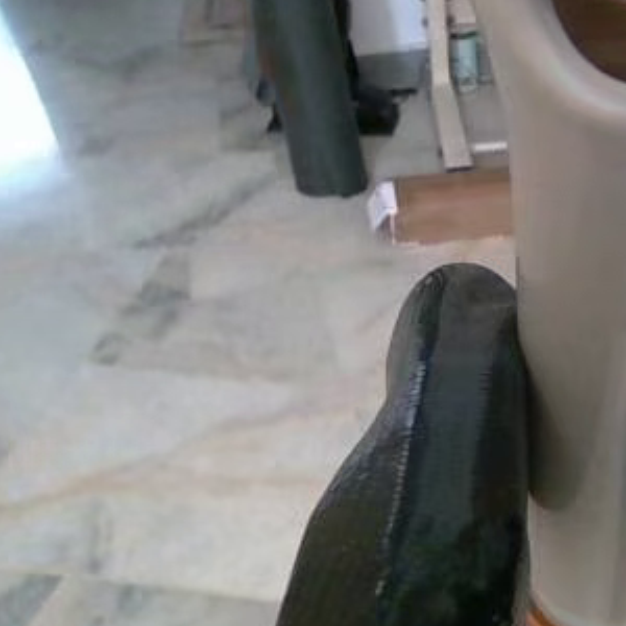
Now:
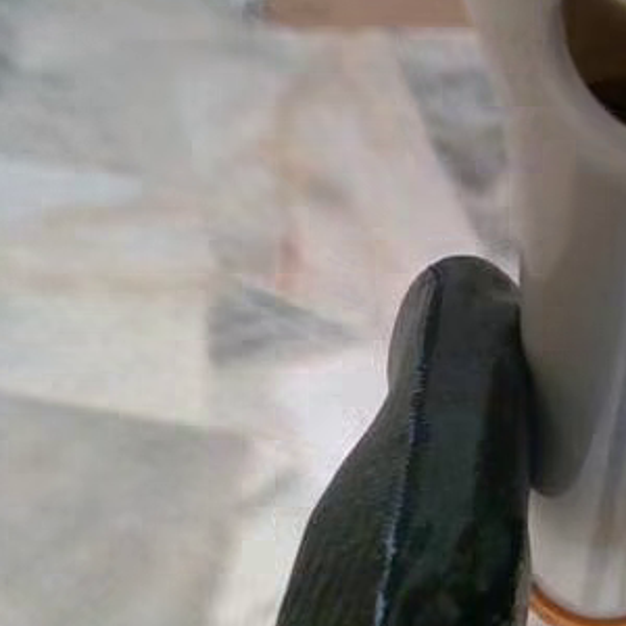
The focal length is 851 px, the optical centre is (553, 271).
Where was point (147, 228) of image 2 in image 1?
[307, 428]
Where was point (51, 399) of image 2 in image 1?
[227, 593]
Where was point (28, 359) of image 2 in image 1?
[207, 556]
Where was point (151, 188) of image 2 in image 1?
[309, 392]
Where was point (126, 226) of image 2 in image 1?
[289, 427]
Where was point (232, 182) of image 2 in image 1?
[380, 381]
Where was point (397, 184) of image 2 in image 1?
hidden
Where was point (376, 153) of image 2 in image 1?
hidden
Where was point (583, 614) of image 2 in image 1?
on the gripper
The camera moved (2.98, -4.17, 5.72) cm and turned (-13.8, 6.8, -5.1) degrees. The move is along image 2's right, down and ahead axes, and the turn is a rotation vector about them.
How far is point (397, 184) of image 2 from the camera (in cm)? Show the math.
In image 1: hidden, so can't triangulate
Depth by eye ≈ 107.5 cm
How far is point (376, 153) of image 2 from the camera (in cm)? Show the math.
In image 1: hidden, so can't triangulate
Depth by eye ≈ 110.3 cm
